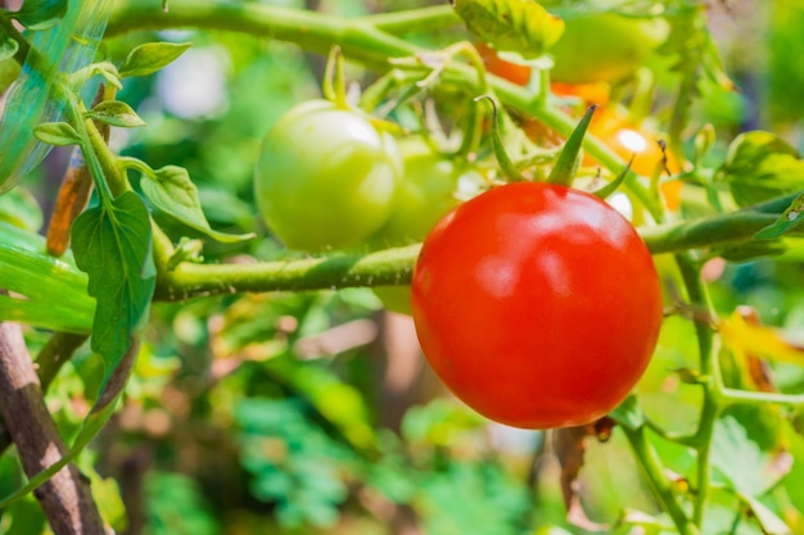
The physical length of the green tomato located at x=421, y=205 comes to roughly 4.7 cm.
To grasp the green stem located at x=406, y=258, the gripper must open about 0.8 cm.
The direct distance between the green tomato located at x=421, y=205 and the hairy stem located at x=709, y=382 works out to 9.8 cm.
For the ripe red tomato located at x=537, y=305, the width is 5.8 cm.
